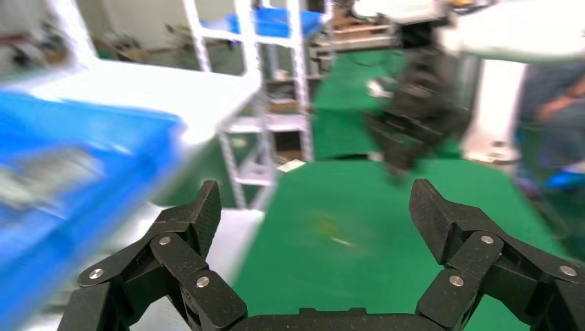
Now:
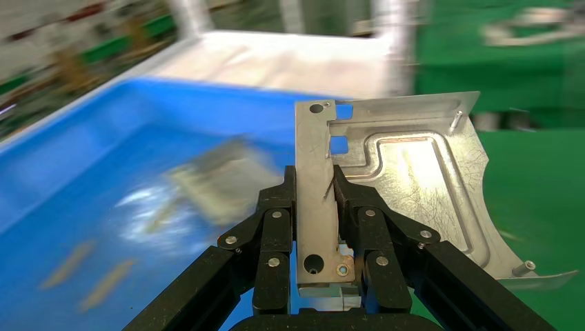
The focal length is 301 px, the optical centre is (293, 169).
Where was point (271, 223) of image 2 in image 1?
on the gripper
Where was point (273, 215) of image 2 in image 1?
on the gripper
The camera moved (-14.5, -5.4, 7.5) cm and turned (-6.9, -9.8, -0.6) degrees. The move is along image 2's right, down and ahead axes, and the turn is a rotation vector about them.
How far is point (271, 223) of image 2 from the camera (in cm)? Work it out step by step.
Same point in image 1: it moves with the camera, so can't triangulate
Depth by eye ≈ 11.5 cm
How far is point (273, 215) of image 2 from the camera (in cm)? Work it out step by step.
Same point in image 1: it moves with the camera, so can't triangulate
Depth by eye ≈ 12.1 cm
